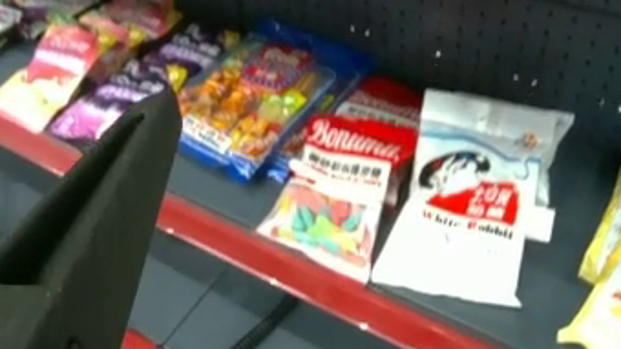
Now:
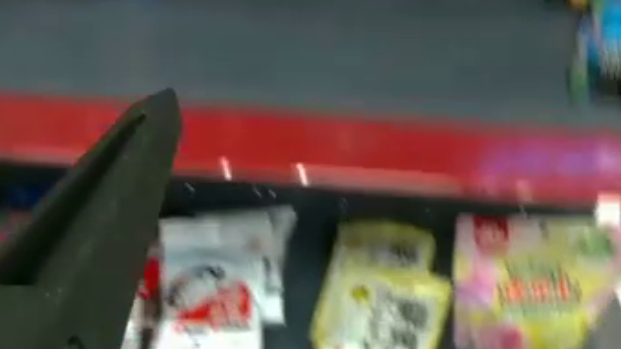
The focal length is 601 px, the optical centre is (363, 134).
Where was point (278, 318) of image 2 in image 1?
[544, 236]
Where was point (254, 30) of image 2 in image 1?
out of view
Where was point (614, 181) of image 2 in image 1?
out of view
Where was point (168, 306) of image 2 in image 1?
[419, 185]
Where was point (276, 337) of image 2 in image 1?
[537, 256]
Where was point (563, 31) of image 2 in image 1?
out of view
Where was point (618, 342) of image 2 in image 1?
out of view
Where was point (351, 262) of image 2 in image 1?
out of view
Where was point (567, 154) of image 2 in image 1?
out of view
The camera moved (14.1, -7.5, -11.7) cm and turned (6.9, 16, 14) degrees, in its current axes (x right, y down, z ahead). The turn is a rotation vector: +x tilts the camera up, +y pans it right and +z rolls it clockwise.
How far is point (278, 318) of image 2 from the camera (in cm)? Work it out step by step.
Same point in image 1: (544, 236)
Lens distortion: small
With the camera's turn undone = (544, 236) rotated by (-6.9, -16, -14) degrees = (402, 279)
Shift in x = 402 − 278 = 124 px
Pixels from centre = 402 − 363 = 39 px
Depth = (focal length × move right − pixels from centre × move ahead) ÷ shift = (601 × 14.1 − 39 × (-11.7)) ÷ 124 = (8474.1 − (-456.3)) ÷ 124 = 8930.4 ÷ 124 = 72.0 cm
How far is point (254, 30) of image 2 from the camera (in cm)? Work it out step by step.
Same point in image 1: out of view, so can't triangulate
Depth ≈ 46.4 cm
